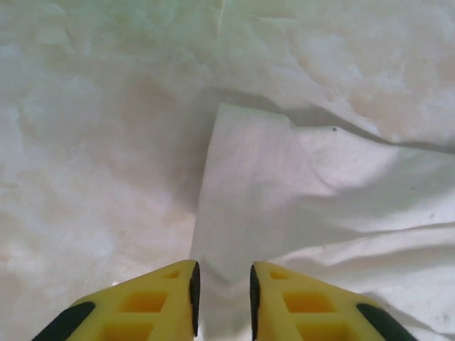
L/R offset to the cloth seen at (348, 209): 3 inches to the right.
